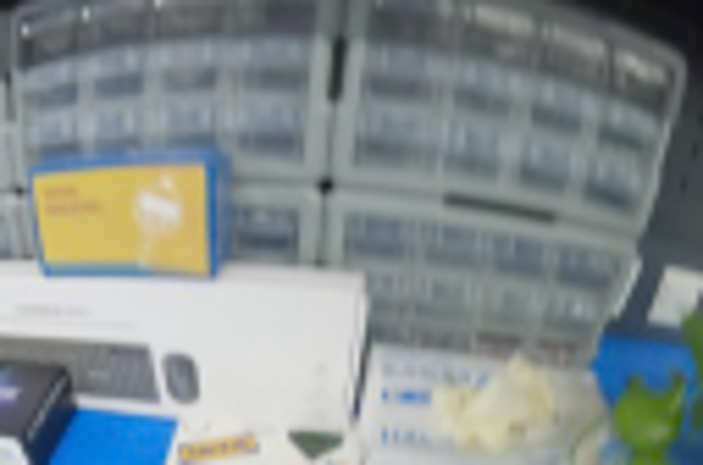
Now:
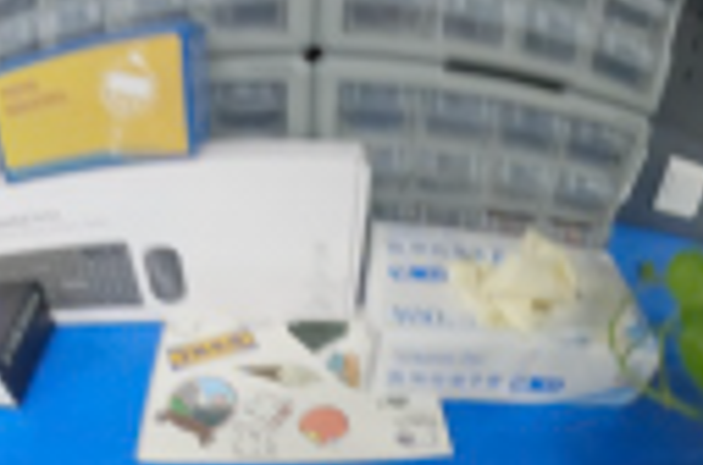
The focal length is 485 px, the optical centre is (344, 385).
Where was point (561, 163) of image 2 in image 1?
[550, 289]
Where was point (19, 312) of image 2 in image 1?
[46, 394]
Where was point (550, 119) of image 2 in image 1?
[541, 249]
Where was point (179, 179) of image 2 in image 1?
[199, 297]
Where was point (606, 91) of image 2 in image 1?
[595, 218]
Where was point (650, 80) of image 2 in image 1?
[638, 203]
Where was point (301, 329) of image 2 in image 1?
[300, 438]
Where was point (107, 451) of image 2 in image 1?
out of view
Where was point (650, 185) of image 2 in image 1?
[644, 297]
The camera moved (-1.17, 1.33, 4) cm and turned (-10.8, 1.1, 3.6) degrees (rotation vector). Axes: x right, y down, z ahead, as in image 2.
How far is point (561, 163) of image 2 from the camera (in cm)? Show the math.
Match in image 1: (550, 289)
Lens distortion: too large to triangulate
Estimated depth ~ 34.6 cm
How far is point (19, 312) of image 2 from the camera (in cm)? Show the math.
Match in image 1: (46, 394)
Lens distortion: too large to triangulate
Estimated depth ~ 30.8 cm
